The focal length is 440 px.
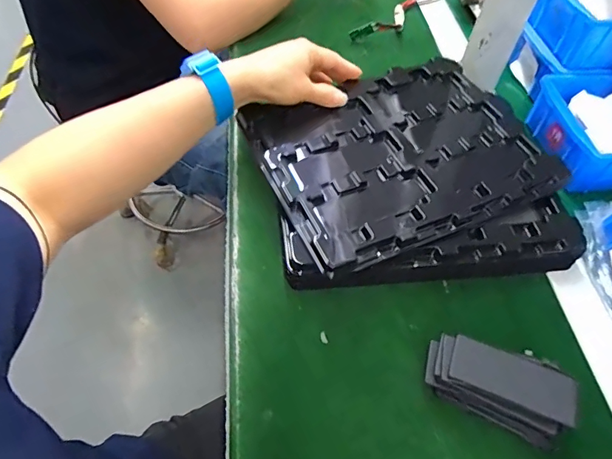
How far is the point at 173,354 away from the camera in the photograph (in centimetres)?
122.5

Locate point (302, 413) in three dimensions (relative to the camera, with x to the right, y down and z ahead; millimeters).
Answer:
(-3, 141, 338)

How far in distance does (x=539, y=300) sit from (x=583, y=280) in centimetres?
5.4

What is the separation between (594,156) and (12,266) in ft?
1.703

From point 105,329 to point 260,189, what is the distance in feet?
3.088

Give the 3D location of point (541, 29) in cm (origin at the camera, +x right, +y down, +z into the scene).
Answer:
(29.6, -25.1, 55.1)

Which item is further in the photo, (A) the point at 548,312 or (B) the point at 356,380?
(A) the point at 548,312

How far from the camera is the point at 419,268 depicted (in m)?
0.393

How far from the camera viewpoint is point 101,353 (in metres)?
1.189

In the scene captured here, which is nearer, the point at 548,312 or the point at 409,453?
the point at 409,453

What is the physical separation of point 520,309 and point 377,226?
15.6 centimetres

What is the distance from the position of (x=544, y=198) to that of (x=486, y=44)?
20.5 centimetres

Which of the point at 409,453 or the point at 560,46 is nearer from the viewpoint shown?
the point at 409,453

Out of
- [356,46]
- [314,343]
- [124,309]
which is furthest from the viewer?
[124,309]

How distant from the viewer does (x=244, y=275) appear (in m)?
0.401

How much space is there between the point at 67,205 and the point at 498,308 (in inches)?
14.97

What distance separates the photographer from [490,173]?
0.434m

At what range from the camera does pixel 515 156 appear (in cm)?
45.0

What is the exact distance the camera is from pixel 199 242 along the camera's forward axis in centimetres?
123.3

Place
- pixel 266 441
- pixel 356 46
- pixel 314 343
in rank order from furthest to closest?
pixel 356 46
pixel 314 343
pixel 266 441

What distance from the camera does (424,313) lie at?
1.285 ft

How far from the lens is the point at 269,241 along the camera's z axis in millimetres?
428

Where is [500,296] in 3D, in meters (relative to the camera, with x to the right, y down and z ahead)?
(0.181, 0.062, 0.409)
